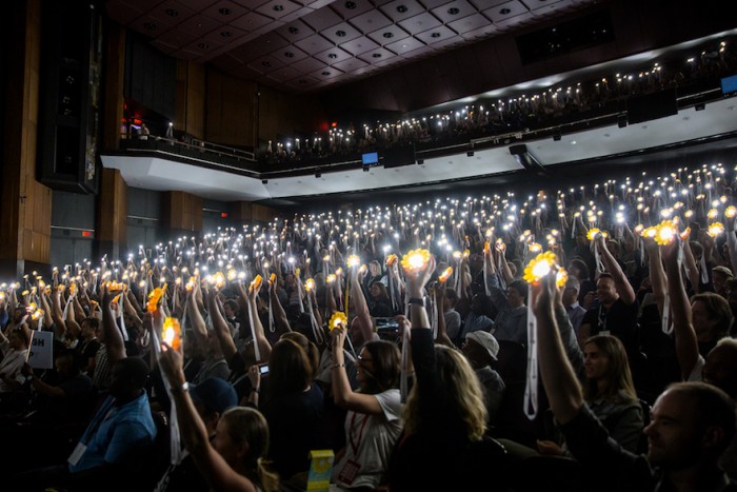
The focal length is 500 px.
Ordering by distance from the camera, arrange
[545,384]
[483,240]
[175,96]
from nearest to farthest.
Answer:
[545,384] < [483,240] < [175,96]

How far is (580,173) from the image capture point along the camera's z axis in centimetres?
1691

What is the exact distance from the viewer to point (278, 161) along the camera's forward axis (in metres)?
20.5

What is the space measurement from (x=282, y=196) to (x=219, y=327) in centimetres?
1901

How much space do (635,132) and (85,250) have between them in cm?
1740

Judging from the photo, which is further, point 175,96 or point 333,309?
point 175,96

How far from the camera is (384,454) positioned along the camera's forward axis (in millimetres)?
2420

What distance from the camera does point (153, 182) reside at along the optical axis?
18875mm

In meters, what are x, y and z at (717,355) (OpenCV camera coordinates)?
(1.42, 0.45, 2.05)

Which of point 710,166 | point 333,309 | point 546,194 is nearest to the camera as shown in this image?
point 333,309

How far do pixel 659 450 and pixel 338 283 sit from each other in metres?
4.59

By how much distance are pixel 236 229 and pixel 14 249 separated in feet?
33.8

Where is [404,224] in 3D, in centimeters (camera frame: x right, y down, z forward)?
(109, -63, 1514)

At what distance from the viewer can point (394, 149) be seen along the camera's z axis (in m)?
17.4

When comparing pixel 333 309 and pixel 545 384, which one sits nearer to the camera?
pixel 545 384

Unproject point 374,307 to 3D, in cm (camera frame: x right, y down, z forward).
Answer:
(8, 81, 672)

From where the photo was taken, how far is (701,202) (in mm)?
10414

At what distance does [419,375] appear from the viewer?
192 centimetres

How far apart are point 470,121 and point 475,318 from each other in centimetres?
1288

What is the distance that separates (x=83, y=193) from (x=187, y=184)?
191 inches

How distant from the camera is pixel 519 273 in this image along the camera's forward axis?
672 centimetres

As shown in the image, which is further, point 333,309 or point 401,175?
point 401,175

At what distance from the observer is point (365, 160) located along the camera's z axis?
17797 millimetres
